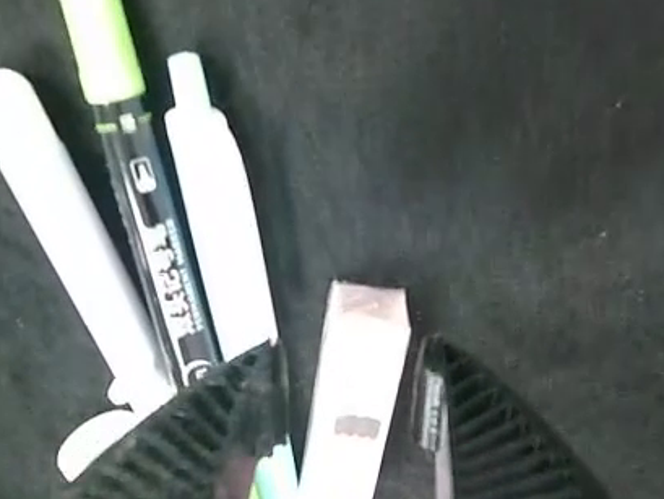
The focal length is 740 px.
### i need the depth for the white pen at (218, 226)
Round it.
Roughly 14 cm from the viewpoint.

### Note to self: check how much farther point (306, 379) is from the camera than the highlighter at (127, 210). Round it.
Approximately 3 cm.

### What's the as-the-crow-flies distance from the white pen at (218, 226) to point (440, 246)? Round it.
That's roughly 4 cm.

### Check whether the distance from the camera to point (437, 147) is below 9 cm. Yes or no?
no

